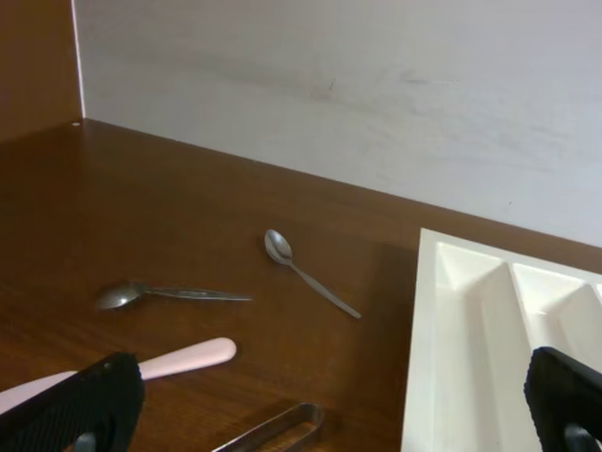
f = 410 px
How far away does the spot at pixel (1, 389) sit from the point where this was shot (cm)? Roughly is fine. Approximately 28 centimetres.
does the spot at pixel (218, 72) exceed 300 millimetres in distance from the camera yes
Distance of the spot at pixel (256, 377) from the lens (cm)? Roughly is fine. Depth: 30 centimetres.
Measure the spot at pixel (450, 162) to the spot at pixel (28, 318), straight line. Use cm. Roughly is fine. Roughly 51 centimetres.
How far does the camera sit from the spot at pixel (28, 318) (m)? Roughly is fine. Depth: 0.33 metres.
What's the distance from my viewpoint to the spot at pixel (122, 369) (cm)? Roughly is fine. Roughly 9 centimetres.
